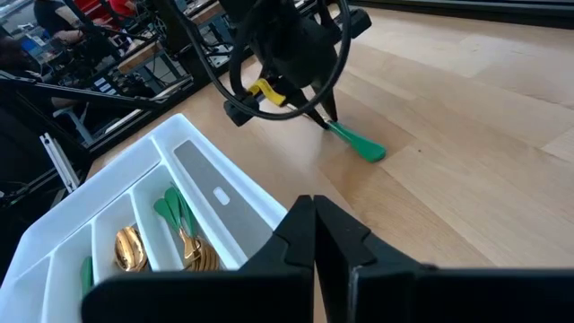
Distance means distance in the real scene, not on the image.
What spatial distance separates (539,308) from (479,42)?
41.0 cm

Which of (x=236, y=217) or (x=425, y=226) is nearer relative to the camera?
(x=425, y=226)

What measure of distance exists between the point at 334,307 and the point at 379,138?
26.3 cm

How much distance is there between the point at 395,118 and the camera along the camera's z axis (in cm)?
32.9

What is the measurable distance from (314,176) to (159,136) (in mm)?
320

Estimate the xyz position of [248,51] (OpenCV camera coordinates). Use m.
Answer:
(-0.094, -0.271, 0.723)

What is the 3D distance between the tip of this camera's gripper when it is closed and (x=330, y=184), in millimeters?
198

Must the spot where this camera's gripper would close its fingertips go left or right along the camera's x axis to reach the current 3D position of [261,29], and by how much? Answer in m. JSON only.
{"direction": "left", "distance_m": 0.034}

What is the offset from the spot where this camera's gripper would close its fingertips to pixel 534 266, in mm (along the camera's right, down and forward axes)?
(140, 45, 68)

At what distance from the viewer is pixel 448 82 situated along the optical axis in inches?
12.97

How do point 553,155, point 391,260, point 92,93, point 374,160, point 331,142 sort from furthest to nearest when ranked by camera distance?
1. point 92,93
2. point 331,142
3. point 374,160
4. point 553,155
5. point 391,260

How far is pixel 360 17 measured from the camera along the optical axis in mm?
303

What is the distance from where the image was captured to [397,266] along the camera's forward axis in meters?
0.059

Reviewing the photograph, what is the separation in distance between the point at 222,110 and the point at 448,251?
0.473 m

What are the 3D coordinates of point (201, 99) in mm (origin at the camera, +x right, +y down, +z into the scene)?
(-200, -146, 685)

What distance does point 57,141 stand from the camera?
0.672 meters

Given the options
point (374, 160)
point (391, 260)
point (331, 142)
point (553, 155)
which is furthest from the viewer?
point (331, 142)

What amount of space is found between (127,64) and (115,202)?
185.2 cm

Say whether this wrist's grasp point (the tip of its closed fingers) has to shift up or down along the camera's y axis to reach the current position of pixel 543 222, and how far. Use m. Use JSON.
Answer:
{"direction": "down", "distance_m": 0.021}

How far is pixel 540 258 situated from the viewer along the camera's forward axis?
0.179m

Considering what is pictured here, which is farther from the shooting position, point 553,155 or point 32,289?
point 32,289

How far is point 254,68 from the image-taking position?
662mm

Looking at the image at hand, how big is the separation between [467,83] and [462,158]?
0.110 meters

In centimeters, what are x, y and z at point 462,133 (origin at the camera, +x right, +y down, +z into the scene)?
(16.3, -2.7, 27.2)

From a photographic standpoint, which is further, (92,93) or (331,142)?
(92,93)

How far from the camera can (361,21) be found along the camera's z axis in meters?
0.303

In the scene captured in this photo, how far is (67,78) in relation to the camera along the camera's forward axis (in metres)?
1.821
